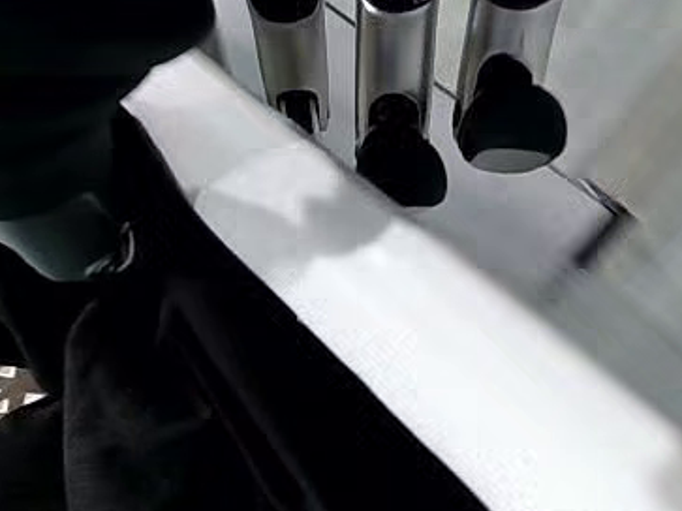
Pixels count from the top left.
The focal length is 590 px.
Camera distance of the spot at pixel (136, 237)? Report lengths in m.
I'd say 0.106 m.
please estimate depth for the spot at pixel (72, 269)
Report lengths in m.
It's about 0.093 m away.
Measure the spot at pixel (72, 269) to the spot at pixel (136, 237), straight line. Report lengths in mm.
Looks like 15 mm.
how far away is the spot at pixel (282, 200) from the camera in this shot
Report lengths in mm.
107 mm, roughly.
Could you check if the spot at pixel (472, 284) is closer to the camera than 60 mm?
No
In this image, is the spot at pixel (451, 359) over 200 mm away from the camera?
No
